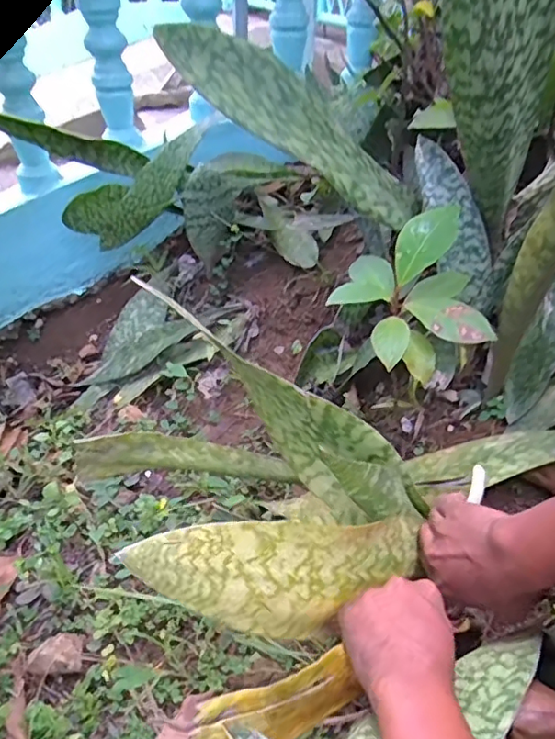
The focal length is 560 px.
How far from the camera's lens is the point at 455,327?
562mm

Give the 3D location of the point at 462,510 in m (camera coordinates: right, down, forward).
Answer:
(0.149, 0.114, 0.453)

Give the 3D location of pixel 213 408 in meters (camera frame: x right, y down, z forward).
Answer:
(-0.110, 0.066, 0.967)

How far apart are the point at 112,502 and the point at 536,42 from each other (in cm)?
75.2

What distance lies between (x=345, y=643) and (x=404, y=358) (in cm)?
30.3

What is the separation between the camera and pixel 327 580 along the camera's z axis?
42.4cm

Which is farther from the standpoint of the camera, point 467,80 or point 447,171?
point 447,171

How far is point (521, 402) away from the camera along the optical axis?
65.6cm

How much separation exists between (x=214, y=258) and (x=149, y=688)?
713 mm

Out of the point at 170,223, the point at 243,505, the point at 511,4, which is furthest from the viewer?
the point at 170,223

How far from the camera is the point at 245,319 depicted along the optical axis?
1001 mm

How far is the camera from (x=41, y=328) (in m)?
1.267

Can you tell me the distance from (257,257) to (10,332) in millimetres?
587

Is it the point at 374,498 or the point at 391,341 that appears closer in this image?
the point at 374,498

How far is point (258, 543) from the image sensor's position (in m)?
0.382

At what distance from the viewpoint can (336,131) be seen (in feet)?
2.053

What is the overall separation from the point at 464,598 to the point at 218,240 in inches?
30.68

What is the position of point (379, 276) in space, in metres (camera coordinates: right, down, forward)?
(0.114, -0.103, 0.630)

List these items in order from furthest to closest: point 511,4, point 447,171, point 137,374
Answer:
point 137,374
point 447,171
point 511,4

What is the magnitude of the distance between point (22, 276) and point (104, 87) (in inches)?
16.40

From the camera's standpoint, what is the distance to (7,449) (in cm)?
98.9

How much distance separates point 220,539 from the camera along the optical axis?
36.9 centimetres

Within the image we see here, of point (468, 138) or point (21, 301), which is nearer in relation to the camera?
point (468, 138)
